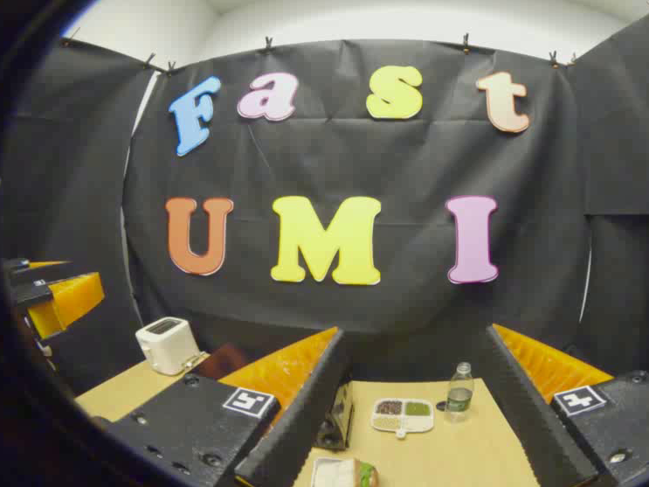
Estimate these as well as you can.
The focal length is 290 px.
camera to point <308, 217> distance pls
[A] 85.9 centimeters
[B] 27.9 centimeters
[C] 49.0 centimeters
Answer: A
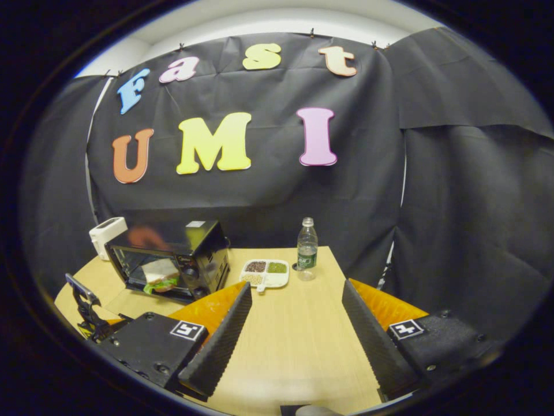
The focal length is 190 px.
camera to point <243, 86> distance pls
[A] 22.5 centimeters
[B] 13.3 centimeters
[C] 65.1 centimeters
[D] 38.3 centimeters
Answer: C
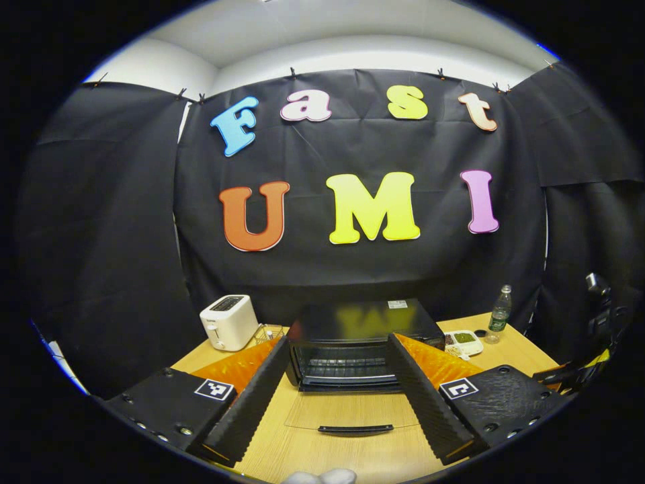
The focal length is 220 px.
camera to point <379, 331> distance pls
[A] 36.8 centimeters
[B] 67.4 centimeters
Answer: A
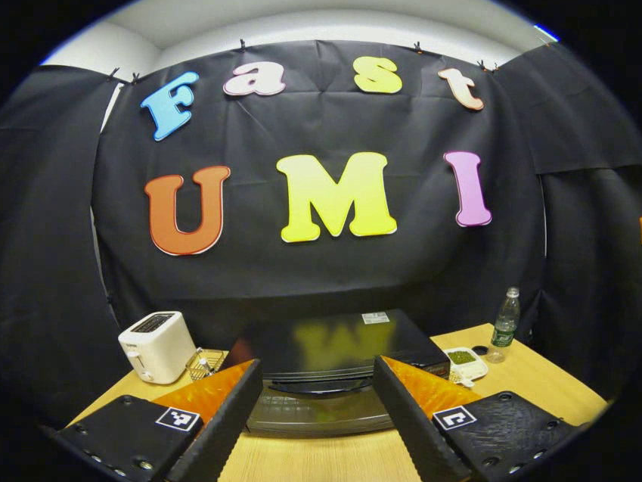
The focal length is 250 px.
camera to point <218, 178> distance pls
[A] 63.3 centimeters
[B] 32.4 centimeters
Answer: A
